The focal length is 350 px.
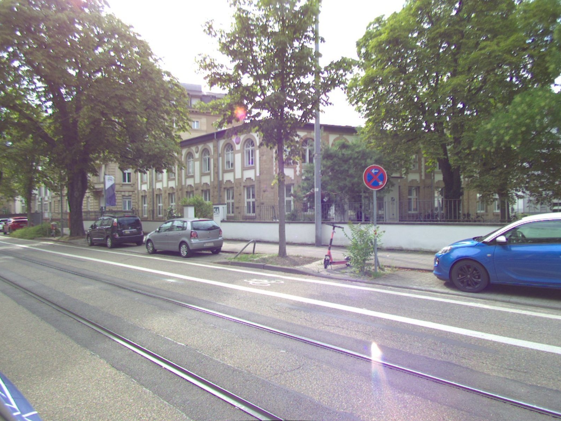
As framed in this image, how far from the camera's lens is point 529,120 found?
565 inches

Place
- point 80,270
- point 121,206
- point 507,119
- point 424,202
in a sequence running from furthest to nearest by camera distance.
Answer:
point 121,206, point 424,202, point 507,119, point 80,270

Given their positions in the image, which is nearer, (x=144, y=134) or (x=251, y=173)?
(x=144, y=134)

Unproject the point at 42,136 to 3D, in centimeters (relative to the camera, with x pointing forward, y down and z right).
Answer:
(2236, -460, -1530)

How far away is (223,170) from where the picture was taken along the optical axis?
28.8 metres

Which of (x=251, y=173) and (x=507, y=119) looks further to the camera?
(x=251, y=173)

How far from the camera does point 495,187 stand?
17.1m

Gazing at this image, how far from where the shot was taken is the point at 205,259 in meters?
12.6

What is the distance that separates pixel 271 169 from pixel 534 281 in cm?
2045

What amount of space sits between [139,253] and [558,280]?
560 inches

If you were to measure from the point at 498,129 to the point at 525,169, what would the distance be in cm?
271

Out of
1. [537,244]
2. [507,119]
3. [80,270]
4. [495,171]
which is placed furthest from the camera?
[495,171]

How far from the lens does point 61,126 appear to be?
2130cm

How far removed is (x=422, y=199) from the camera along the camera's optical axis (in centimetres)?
3027

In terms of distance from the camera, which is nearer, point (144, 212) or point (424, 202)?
point (424, 202)

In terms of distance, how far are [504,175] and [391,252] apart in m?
9.04

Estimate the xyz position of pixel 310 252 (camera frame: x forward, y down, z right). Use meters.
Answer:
(13.23, 1.52, 1.12)

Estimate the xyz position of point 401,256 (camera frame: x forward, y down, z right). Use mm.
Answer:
(11225, 1421, 3889)

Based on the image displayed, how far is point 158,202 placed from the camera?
3616 cm

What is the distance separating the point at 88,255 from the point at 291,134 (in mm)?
10081

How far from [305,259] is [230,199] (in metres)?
18.5

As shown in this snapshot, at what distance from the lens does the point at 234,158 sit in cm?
2767

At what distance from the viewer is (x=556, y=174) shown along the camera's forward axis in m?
15.8
